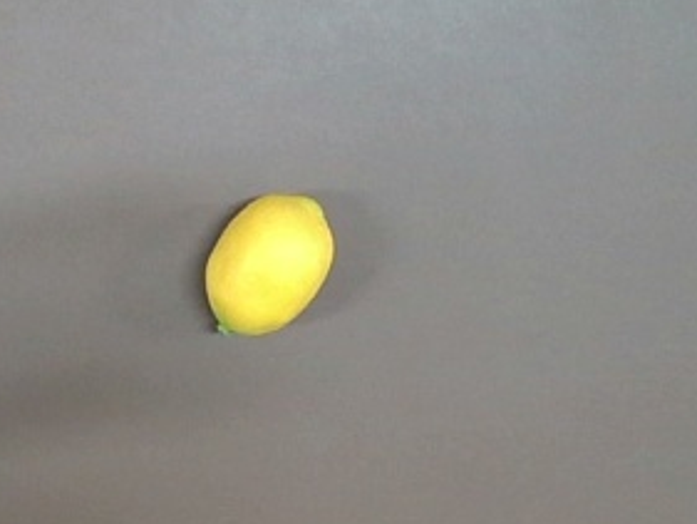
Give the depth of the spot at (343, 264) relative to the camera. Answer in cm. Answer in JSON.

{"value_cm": 57.7}

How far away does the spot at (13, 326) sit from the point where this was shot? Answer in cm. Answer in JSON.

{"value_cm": 55.6}

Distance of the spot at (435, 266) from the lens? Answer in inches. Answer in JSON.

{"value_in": 23.0}

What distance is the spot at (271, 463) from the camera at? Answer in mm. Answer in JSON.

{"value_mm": 590}

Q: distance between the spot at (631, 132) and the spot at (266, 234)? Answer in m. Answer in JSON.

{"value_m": 0.222}

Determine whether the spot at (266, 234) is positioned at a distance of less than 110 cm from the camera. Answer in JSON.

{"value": true}

